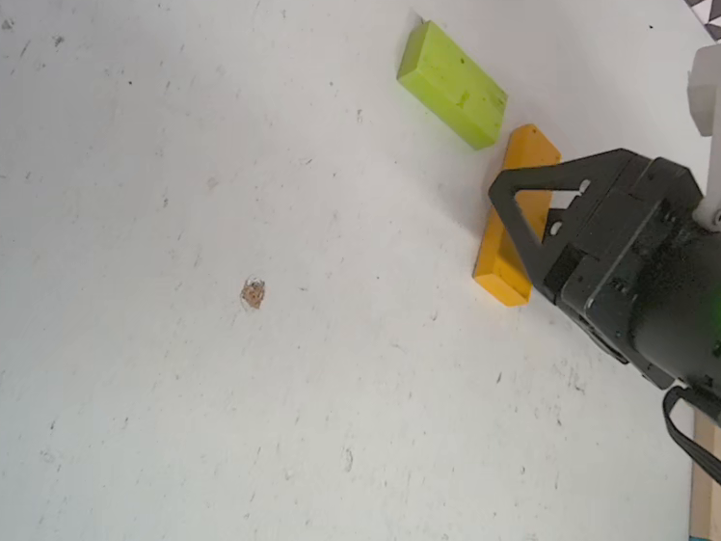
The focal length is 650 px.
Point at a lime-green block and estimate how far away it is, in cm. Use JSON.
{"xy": [440, 74], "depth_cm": 32.3}
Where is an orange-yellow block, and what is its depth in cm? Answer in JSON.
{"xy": [531, 147], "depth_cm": 36.0}
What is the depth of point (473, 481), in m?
0.314
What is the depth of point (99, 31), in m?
0.230
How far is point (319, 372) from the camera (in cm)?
26.8
